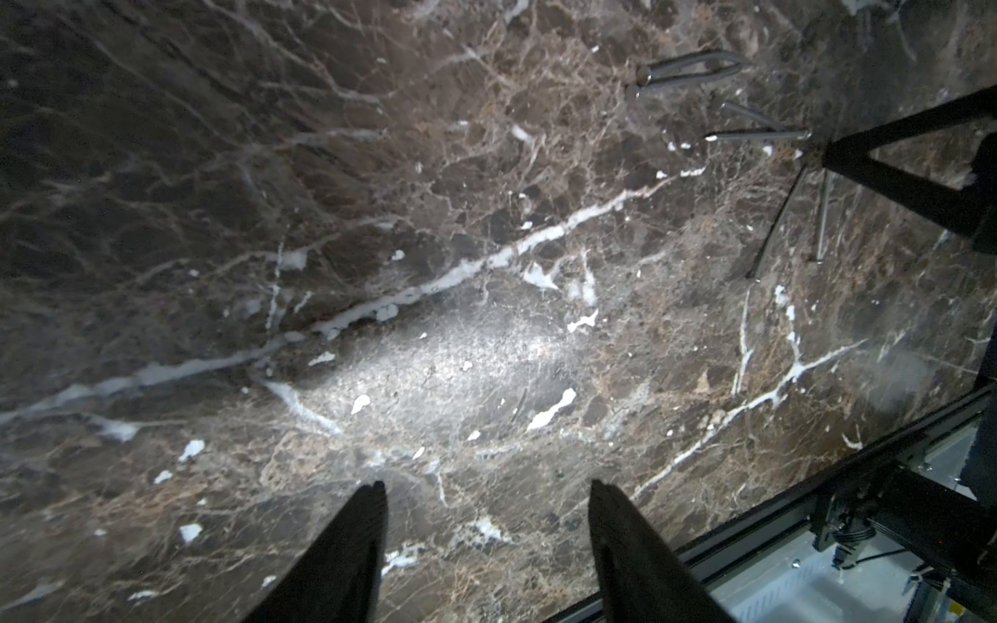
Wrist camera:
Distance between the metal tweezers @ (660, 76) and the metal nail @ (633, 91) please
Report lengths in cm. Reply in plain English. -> The estimated distance from the metal nail @ (633, 91) to the metal tweezers @ (660, 76) is 2.0 centimeters.
